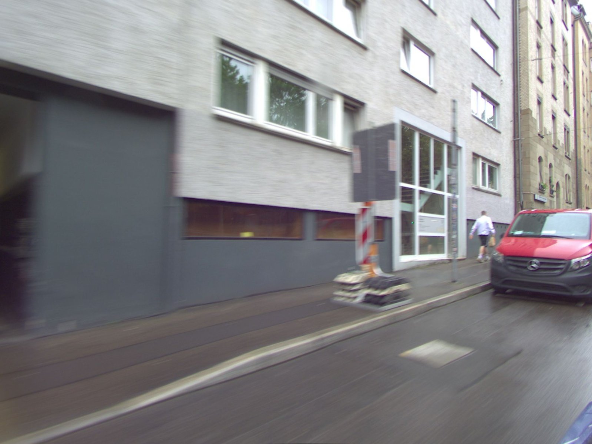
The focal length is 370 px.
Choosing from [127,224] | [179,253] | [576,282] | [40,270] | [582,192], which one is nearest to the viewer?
[40,270]

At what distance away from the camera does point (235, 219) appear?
728cm

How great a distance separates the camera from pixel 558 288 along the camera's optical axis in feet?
21.9

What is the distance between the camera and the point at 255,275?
276 inches

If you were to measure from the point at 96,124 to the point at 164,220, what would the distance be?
5.16 feet

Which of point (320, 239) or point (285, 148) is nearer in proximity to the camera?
point (285, 148)

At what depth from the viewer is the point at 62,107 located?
4.89 m

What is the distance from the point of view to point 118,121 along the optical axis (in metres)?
5.35

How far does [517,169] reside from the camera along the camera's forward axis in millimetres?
20364

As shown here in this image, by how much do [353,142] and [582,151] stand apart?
3420cm

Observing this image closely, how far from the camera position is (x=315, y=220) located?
28.9 feet

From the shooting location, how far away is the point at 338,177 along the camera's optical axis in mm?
8626

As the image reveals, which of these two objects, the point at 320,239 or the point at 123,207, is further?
the point at 320,239

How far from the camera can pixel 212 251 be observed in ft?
21.0

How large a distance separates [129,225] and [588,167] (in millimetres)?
38962

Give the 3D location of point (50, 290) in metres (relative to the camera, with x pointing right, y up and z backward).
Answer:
(-3.09, -0.82, -4.74)

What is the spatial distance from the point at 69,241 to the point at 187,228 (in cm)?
201

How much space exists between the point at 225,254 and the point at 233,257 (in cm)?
17

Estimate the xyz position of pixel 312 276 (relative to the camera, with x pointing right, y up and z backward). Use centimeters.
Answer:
(37, -116, -805)

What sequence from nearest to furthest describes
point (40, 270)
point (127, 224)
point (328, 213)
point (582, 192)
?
1. point (40, 270)
2. point (127, 224)
3. point (328, 213)
4. point (582, 192)

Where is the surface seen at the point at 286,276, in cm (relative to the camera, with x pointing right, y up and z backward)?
(-20, -107, -753)

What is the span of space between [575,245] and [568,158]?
81.6ft
